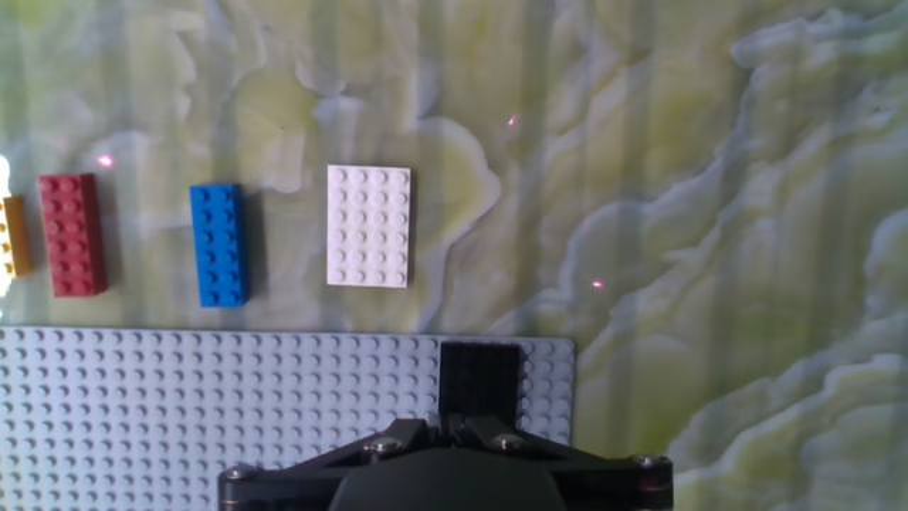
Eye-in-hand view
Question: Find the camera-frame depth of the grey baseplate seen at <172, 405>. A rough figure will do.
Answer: About 27 cm

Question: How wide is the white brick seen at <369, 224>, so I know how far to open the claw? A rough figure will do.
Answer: About 3 cm

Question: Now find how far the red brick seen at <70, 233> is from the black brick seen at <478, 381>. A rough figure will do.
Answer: About 17 cm

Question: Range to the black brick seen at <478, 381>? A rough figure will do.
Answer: About 26 cm

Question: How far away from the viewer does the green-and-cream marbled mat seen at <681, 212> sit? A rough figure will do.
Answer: About 26 cm

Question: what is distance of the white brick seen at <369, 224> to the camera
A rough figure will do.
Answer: About 25 cm

